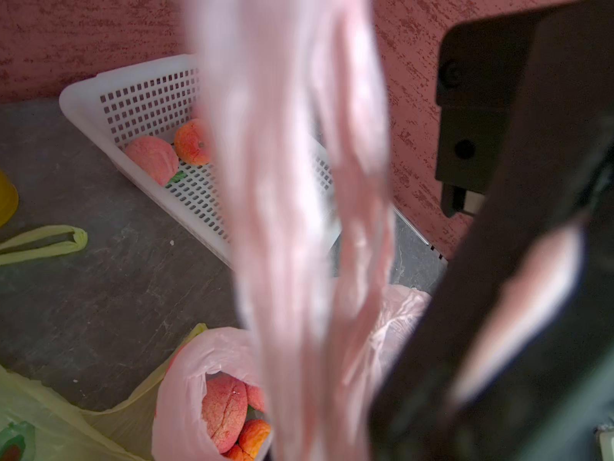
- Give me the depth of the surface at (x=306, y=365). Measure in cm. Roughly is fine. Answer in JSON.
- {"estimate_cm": 9}
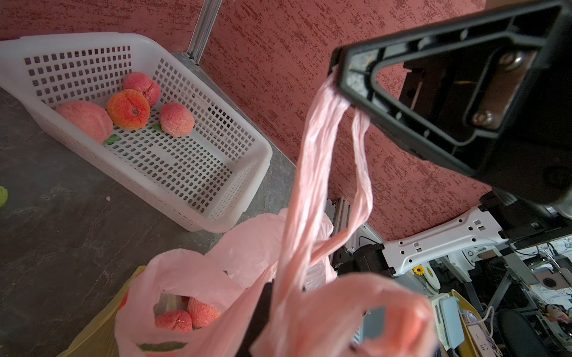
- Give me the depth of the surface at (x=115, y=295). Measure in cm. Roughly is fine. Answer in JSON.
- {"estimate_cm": 26}
